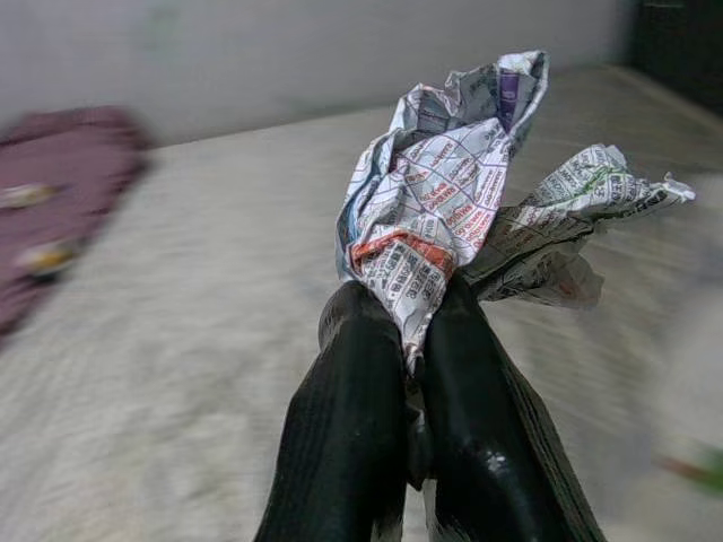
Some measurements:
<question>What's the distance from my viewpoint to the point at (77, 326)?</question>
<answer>The depth is 71 centimeters.</answer>
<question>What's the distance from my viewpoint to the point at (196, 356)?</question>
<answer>The depth is 61 centimeters.</answer>
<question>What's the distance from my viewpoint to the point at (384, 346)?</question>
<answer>The depth is 6 centimeters.</answer>
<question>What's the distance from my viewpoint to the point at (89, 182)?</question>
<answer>The depth is 101 centimeters.</answer>
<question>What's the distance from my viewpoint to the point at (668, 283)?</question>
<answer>The depth is 55 centimeters.</answer>
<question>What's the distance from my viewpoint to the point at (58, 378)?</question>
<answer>The depth is 62 centimeters.</answer>
